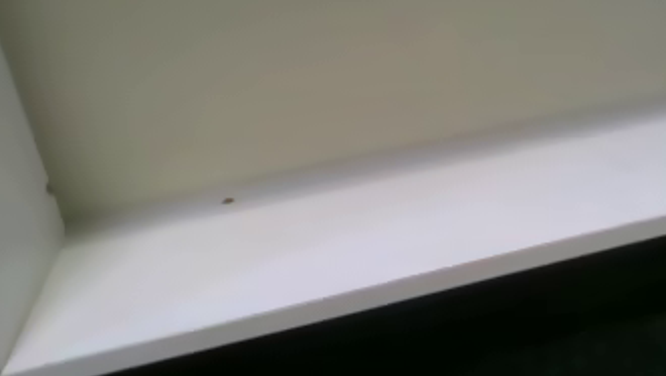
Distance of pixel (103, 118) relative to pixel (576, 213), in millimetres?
~312 millimetres.
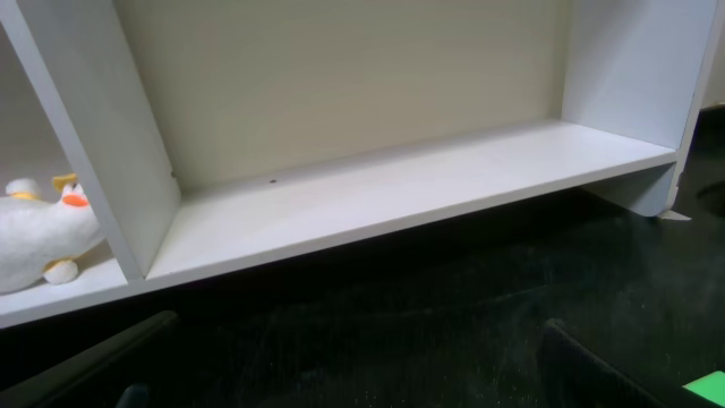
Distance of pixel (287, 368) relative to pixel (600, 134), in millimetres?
~443 millimetres.
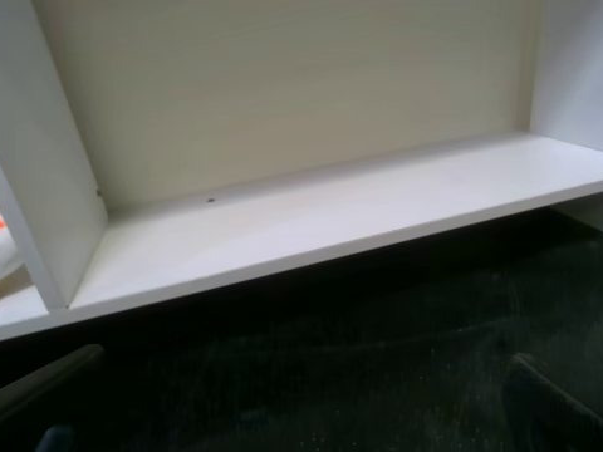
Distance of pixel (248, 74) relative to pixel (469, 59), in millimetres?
~264 millimetres.
